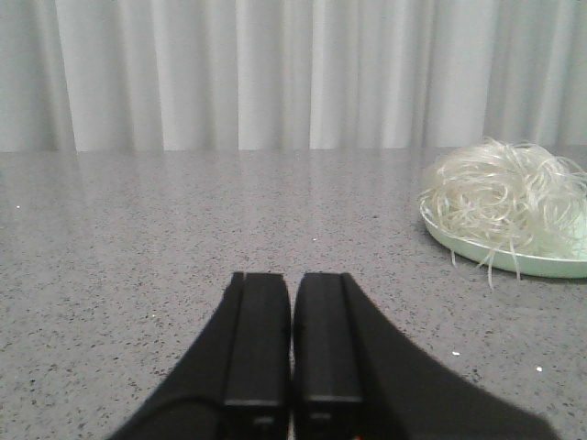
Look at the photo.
[request] Work out which of point (458, 90) and point (182, 369) is closer to the camera.
[reply] point (182, 369)
[request] What's the distance between point (182, 369) and point (392, 291)? Give it in inches.
[reply] 10.7 inches
[request] Based on this photo, what's the distance between point (149, 141) and point (341, 214)? Give it in inches.
[reply] 17.9 inches
